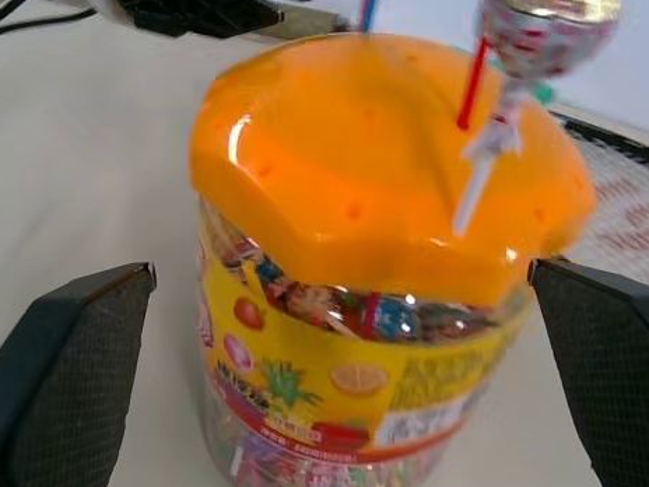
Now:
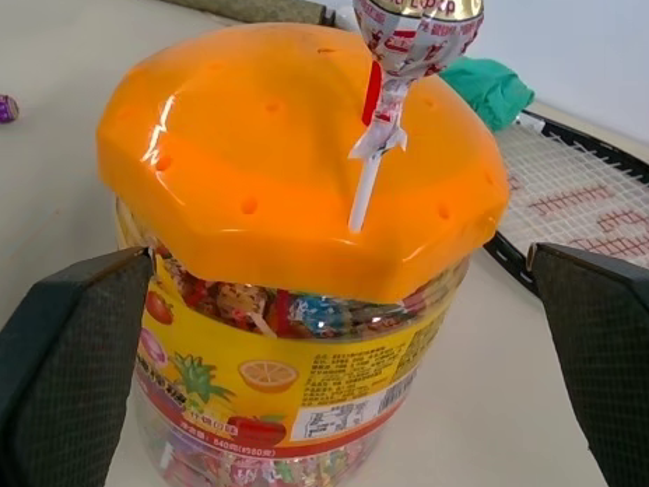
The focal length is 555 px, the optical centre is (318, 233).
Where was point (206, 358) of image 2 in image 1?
[296, 363]
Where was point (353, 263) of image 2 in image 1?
[457, 266]
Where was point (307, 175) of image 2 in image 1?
[408, 180]
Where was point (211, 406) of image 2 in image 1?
[296, 411]
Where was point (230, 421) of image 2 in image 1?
[314, 427]
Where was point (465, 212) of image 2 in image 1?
[558, 211]
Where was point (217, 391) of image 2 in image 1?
[304, 396]
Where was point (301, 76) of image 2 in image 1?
[386, 81]
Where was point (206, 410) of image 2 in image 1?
[290, 416]
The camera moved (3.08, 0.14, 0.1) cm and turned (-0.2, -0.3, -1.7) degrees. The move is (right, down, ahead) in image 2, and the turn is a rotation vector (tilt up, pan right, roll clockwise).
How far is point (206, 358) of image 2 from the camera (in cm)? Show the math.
Same point in image 1: (296, 363)
Lens distortion: small
Without the rotation = (296, 363) rotated by (0.2, 0.3, 1.7) degrees = (295, 360)
Shift in x = 295 - 206 = 89 px
Pixels from centre = 295 - 318 = -23 px
Depth = (focal length * move right - pixels from centre * move ahead) / shift = (555 * 3.08 - (-23) * 0.1) / 89 = (1709.4 - (-2.3)) / 89 = 1711.7 / 89 = 19.2 cm
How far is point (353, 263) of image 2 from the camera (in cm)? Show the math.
Same point in image 1: (457, 266)
Lens distortion: small
Without the rotation = (457, 266) rotated by (0.2, 0.3, 1.7) degrees = (459, 268)
Shift in x = 459 - 353 = 106 px
Pixels from centre = 459 - 318 = 141 px
Depth = (focal length * move right - pixels from centre * move ahead) / shift = (555 * 3.08 - 141 * 0.1) / 106 = (1709.4 - 14.1) / 106 = 1695.3 / 106 = 16.0 cm
